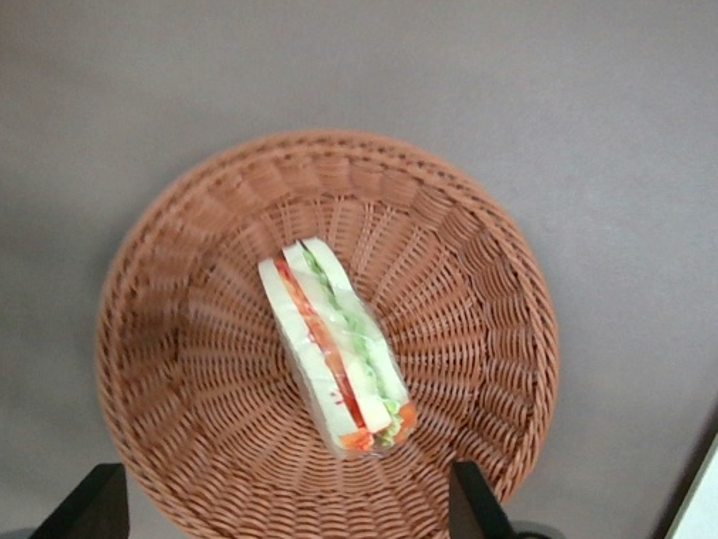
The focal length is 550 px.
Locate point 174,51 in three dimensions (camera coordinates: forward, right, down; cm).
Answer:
(38.0, -12.6, -14.9)

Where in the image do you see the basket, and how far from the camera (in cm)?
(185, 367), 39.2 cm

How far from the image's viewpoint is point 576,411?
402mm

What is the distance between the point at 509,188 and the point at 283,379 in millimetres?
206

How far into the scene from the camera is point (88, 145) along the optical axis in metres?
0.389

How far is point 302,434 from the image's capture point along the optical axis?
1.276ft

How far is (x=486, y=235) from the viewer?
1.118 ft

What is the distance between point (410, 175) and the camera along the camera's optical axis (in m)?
0.338

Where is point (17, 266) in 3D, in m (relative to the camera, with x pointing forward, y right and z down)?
(0.400, -0.249, -0.002)

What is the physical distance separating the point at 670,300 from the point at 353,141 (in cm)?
25.3

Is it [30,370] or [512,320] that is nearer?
[512,320]

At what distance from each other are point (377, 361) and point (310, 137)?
13.9 centimetres

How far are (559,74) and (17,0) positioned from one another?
0.371 m

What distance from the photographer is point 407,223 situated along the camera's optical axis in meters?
0.378

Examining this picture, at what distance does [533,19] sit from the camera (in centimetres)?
37.2

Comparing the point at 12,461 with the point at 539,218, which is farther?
the point at 12,461

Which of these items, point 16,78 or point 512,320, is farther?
point 16,78

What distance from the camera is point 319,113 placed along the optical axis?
38.2 centimetres
